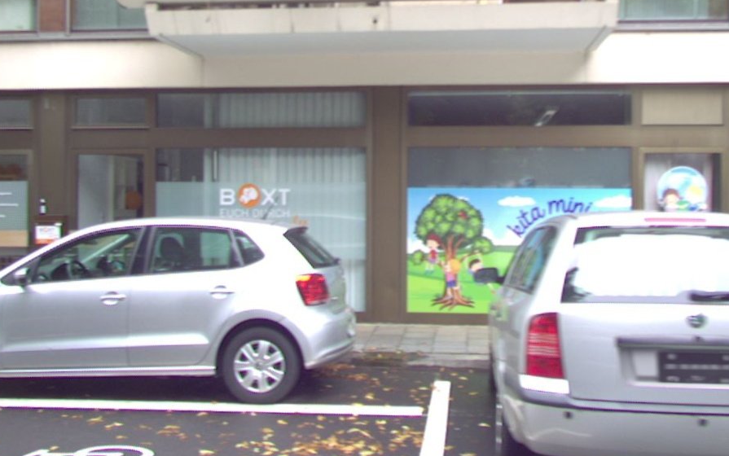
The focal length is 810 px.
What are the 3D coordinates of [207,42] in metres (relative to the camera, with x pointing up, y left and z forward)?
(1.96, 1.70, 8.83)

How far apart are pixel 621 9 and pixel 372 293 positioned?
4236 mm

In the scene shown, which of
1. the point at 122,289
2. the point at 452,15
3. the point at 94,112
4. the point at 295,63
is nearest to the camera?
the point at 122,289

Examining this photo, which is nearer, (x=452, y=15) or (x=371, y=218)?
(x=452, y=15)

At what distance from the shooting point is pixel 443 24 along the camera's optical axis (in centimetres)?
806

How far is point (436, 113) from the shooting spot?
490 inches

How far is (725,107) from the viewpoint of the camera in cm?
985

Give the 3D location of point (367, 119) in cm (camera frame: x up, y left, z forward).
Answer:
(128, -4, 978)

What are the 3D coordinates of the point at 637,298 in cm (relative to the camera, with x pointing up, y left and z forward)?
(-37, -146, 432)

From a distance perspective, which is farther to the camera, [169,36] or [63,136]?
[63,136]

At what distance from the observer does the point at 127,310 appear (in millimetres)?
6333

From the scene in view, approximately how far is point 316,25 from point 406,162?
2108 millimetres

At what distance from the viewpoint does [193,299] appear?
6303mm

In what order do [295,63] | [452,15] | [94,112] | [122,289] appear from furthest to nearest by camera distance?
[94,112] → [295,63] → [452,15] → [122,289]

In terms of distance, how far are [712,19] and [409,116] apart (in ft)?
11.9

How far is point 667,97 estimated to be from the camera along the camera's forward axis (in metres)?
9.32

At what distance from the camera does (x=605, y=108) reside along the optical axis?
38.1ft

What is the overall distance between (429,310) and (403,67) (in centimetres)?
281

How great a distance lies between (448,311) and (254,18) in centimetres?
394

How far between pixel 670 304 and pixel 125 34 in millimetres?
7734

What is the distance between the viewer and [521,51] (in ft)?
30.5

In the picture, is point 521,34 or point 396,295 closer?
point 521,34

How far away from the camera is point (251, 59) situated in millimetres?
9718
